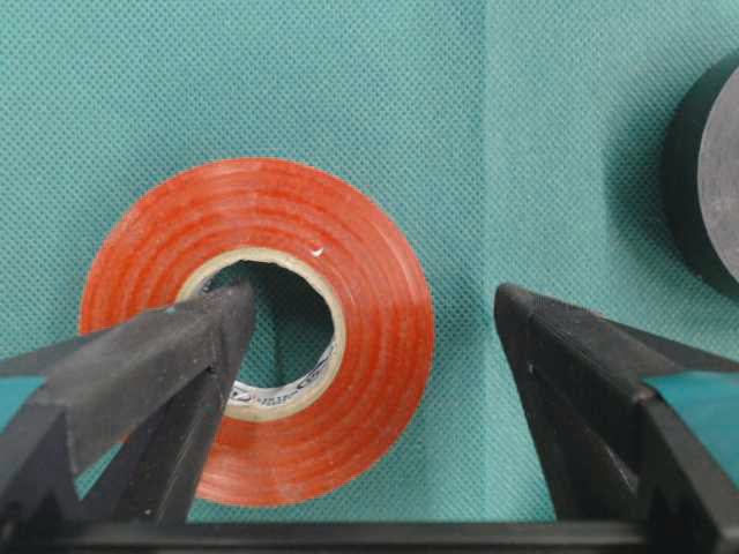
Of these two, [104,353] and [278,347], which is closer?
[104,353]

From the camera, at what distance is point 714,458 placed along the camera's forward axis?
0.287 ft

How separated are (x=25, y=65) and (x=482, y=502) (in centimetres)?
14.5

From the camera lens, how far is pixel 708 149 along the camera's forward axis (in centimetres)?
15.3

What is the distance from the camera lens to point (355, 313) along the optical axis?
15.0cm

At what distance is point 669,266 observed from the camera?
172mm

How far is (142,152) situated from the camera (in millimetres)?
164

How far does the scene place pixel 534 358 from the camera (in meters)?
0.139

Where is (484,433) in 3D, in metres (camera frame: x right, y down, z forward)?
(0.030, 0.038, 0.173)

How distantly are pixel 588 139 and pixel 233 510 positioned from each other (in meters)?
0.119

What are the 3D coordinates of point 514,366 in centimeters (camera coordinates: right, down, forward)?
(3.3, 2.0, 15.2)

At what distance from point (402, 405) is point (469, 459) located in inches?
1.29

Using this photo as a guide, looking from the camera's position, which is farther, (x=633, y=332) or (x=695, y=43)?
(x=695, y=43)

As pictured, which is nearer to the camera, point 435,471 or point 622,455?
point 622,455

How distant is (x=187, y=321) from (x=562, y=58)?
102 mm

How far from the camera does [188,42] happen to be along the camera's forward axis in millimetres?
163

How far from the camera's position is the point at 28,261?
0.165 m

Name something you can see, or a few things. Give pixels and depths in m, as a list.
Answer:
- orange tape (258, 332): 0.169 m
